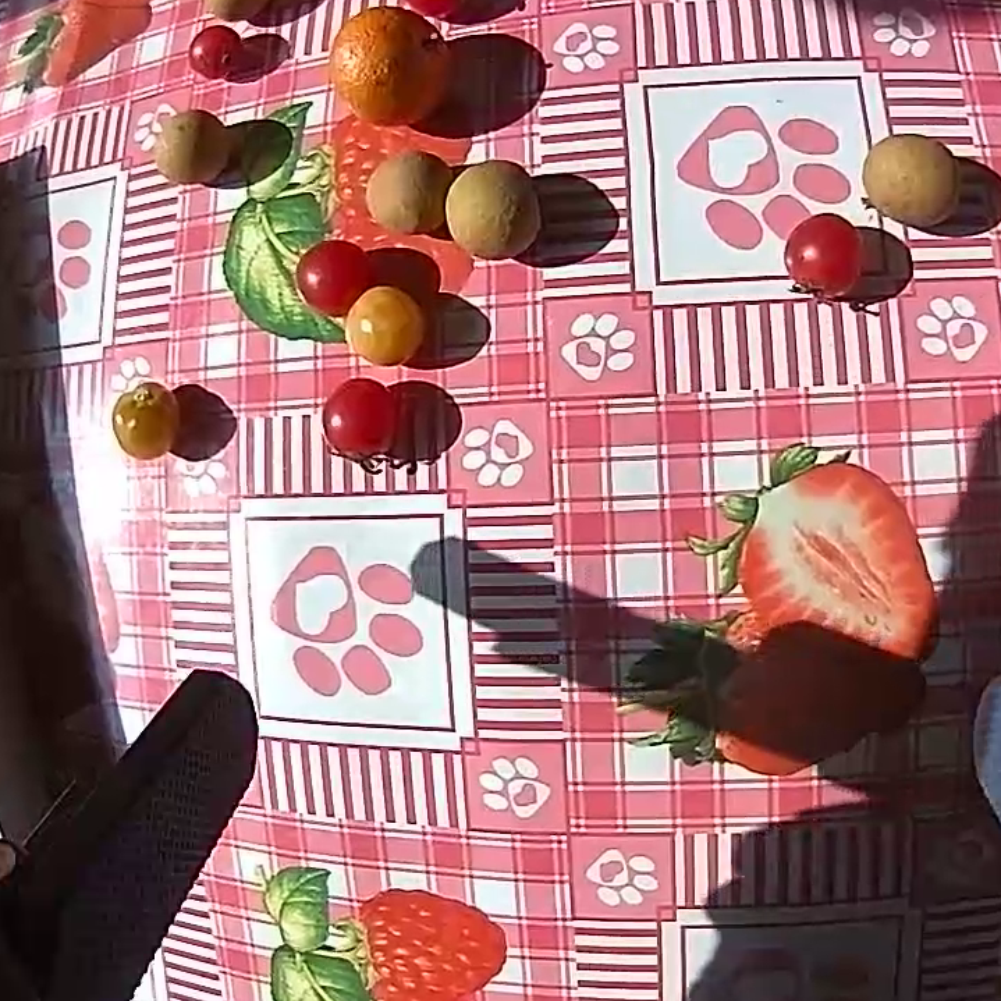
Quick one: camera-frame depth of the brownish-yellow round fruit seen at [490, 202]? 22.0 centimetres
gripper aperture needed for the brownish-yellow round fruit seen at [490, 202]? 2.5 centimetres
